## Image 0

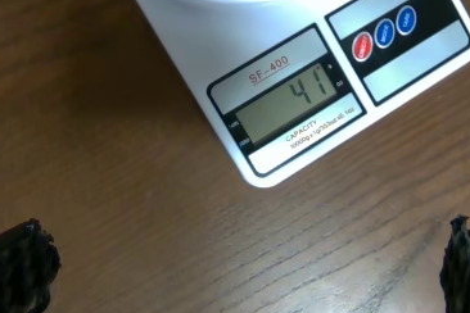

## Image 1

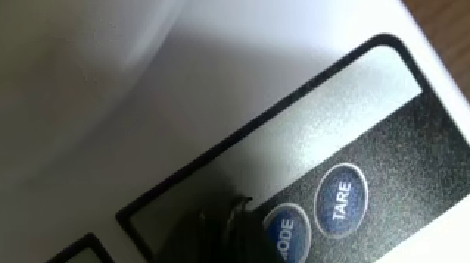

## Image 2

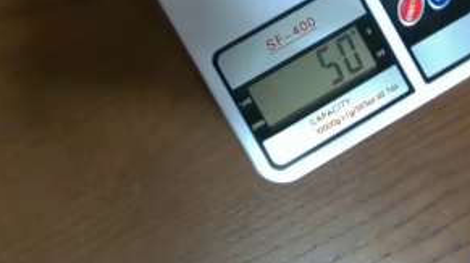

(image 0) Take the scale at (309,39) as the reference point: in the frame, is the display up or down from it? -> Down
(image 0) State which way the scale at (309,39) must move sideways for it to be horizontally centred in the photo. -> Left
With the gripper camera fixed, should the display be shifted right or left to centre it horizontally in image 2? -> Left
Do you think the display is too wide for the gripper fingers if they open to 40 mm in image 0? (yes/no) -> No
